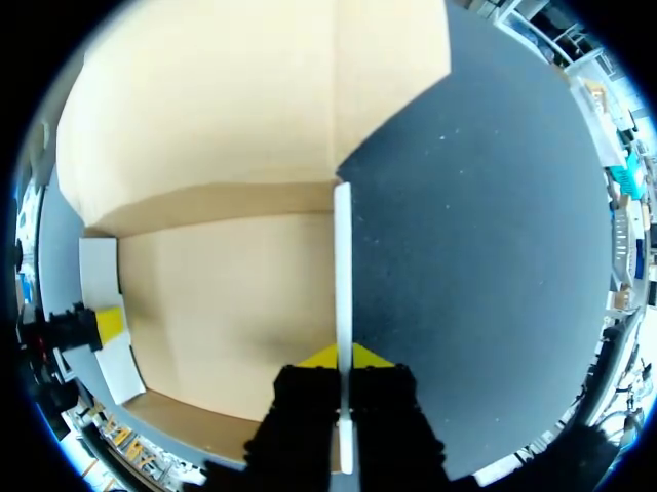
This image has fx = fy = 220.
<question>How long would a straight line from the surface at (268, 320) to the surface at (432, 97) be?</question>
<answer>0.174 meters</answer>
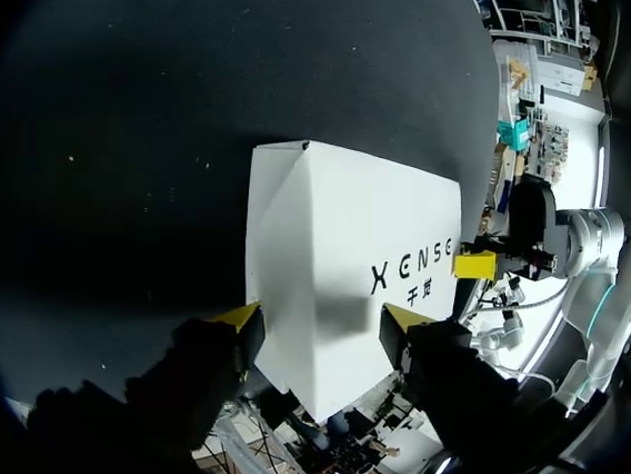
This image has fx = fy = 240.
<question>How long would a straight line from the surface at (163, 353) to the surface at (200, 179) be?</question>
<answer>0.105 meters</answer>
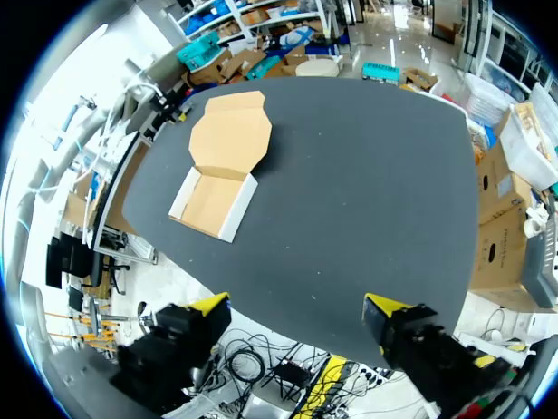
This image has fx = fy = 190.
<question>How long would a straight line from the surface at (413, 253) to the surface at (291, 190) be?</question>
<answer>0.263 meters</answer>
